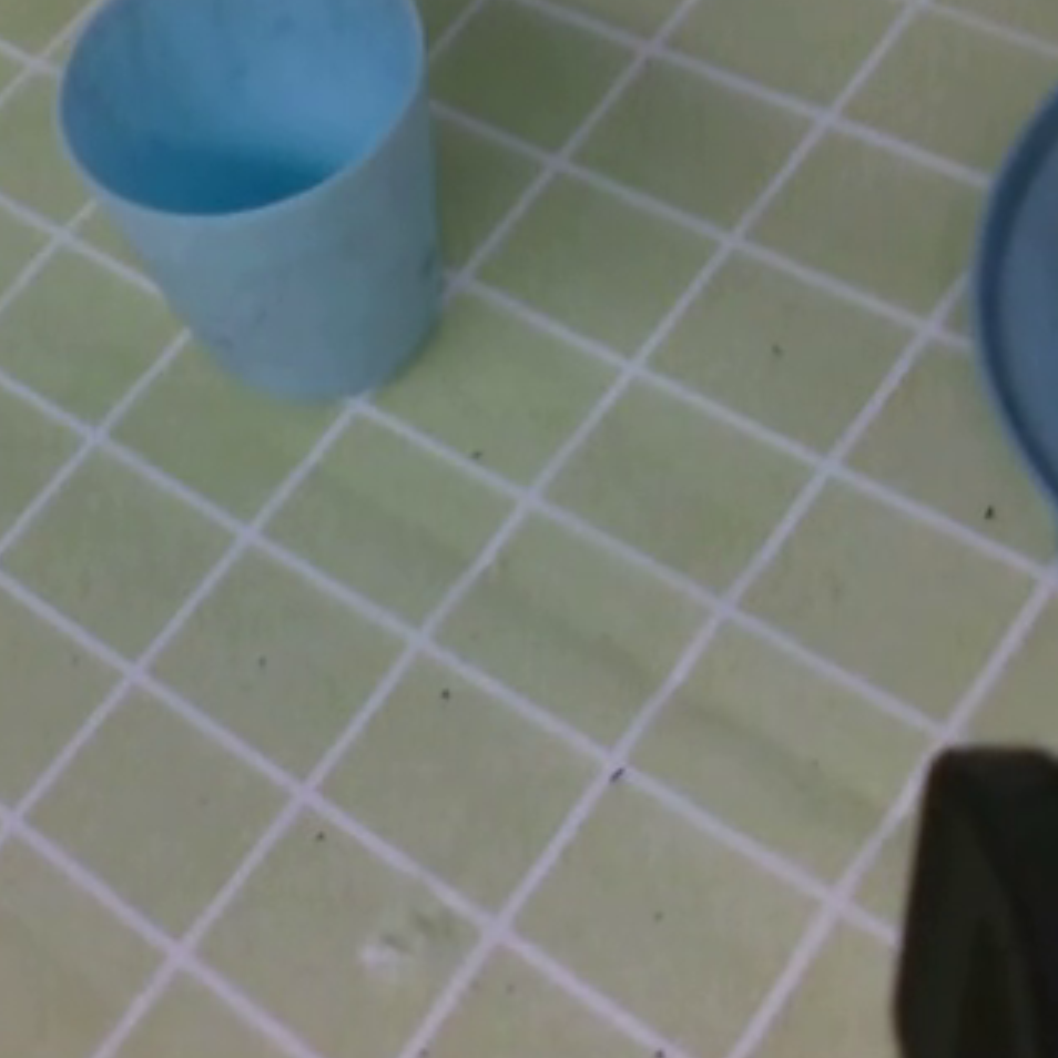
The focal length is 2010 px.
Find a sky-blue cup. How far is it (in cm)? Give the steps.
Location: (244, 114)
Edge pixels: (88, 182), (430, 154)
Size in pixels = sqrt((430 - 88)**2 + (182 - 154)**2) = 343 px
Actual size ~ 7.5 cm
Depth = focal length * actual size / size in pixels = 2010 * 7.5 / 343 = 44.0 cm
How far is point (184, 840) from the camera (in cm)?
44.3
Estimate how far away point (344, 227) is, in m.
0.432
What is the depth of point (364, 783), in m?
0.439
